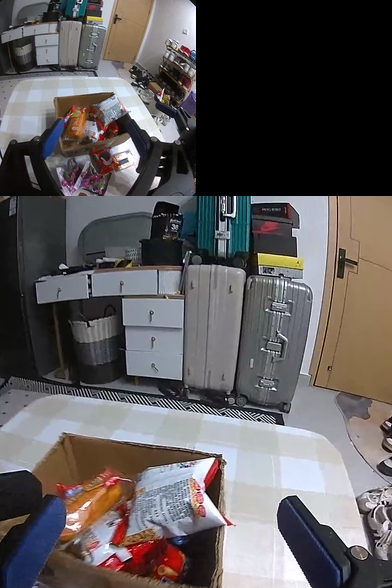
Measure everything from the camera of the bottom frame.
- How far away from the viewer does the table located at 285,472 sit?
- 41.0 cm
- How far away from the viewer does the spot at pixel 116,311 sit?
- 178.5 cm
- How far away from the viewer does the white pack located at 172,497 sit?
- 20.1 cm
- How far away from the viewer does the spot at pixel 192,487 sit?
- 19.9 cm
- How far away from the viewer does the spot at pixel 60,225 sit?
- 176.0 cm
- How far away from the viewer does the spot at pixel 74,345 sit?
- 175.7 cm
